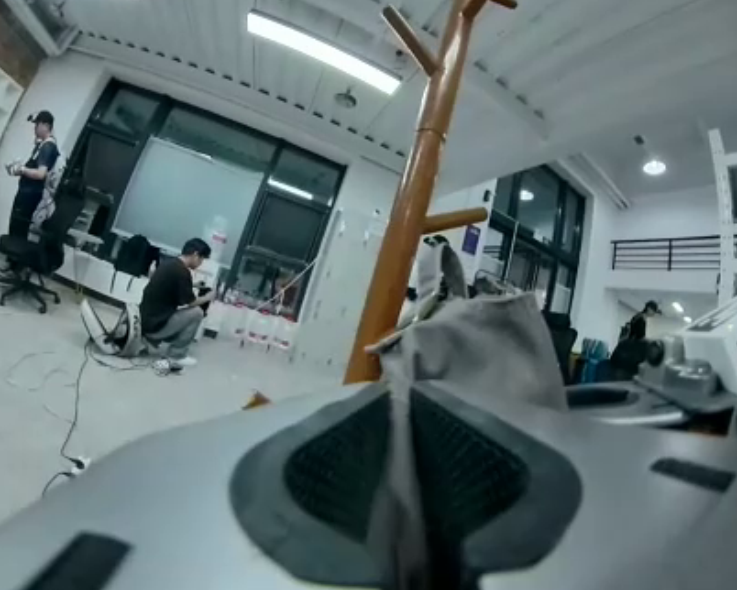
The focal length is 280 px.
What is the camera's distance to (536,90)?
1509mm

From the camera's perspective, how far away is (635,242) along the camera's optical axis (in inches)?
184.97

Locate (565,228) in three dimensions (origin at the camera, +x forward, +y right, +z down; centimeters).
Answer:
(501.9, 431.2, -135.5)

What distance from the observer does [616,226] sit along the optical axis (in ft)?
16.90

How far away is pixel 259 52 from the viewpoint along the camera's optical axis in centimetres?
189.0

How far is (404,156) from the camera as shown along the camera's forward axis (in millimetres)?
3241

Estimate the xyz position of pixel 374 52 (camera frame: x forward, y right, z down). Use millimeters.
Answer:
(1617, 10, -1846)

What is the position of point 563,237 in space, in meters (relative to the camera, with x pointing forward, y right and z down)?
(5.021, 4.230, -1.144)

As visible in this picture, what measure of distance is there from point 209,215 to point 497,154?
3.26m

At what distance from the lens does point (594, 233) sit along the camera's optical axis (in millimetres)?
5006

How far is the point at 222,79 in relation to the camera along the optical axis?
2376 mm

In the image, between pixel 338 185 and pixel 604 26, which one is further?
pixel 338 185

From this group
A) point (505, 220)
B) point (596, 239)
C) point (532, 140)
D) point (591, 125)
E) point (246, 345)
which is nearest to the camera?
point (591, 125)

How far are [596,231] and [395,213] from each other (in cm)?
721.6

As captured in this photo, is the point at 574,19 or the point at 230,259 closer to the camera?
the point at 574,19

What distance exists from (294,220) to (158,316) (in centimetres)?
195.5

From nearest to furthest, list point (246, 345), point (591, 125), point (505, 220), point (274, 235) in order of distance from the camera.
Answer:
point (591, 125)
point (246, 345)
point (274, 235)
point (505, 220)

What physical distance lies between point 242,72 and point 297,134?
0.94 m

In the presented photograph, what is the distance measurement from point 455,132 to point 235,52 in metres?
2.37

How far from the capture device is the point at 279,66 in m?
2.06

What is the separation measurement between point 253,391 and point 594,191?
24.104ft

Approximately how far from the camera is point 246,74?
2240 millimetres

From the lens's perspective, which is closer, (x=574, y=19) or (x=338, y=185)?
(x=574, y=19)
